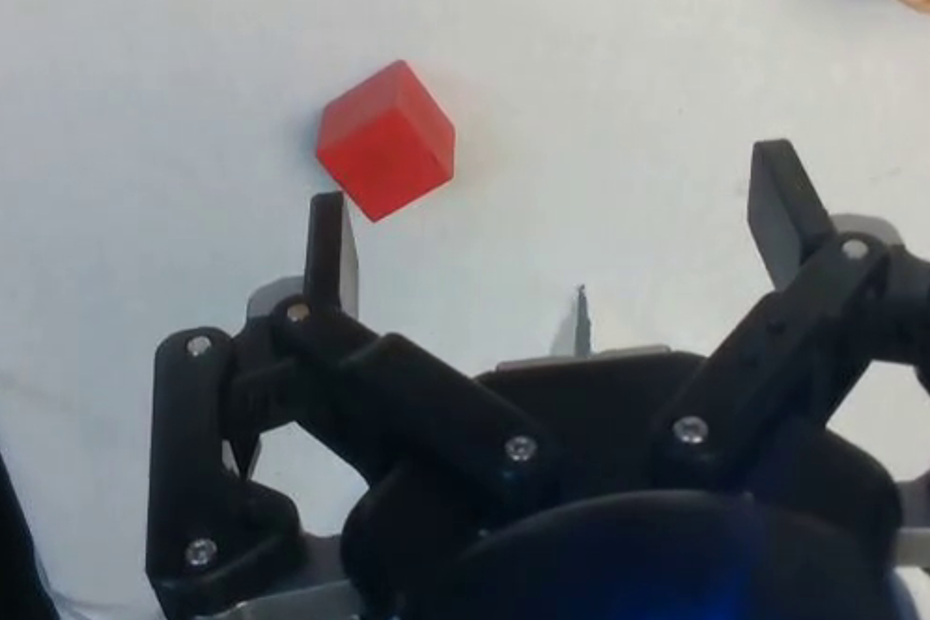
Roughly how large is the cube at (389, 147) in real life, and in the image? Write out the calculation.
True size ≈ 6.7 cm
Endpoints: (351, 88), (420, 196)
Size in pixels = √((420 − 351)² + (196 − 88)²) = 128 px
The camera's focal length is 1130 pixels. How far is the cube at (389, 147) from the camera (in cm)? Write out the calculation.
Depth = focal length × true size ÷ size in pixels = 1130 × 6.7 ÷ 128 = 59.1 cm
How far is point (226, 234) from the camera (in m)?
0.644
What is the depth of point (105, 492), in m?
0.786
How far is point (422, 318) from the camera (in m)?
0.674
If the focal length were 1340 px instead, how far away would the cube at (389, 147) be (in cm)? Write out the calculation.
Depth = focal length × true size ÷ size in pixels = 1340 × 6.7 ÷ 128 = 70.1 cm
